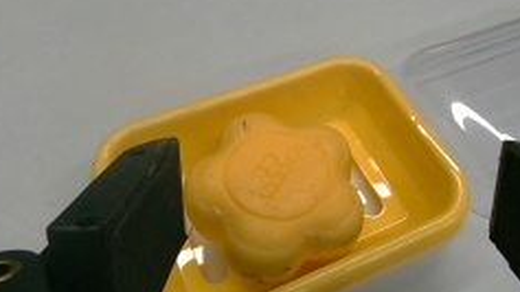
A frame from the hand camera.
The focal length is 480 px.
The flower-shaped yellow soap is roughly 2.3 inches across.
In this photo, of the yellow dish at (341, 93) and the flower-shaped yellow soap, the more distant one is the yellow dish.
